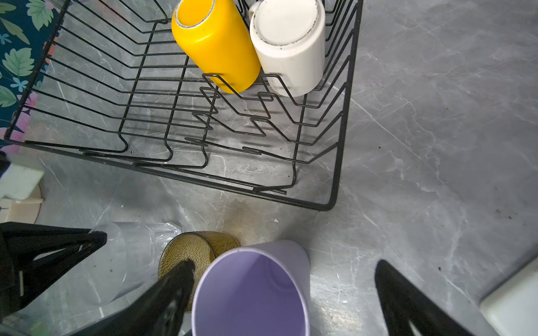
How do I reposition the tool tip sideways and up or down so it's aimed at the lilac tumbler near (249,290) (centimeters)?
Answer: 3.1 centimetres left / 11.3 centimetres down
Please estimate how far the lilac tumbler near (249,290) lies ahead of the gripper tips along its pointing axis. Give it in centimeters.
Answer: 5.8 centimetres
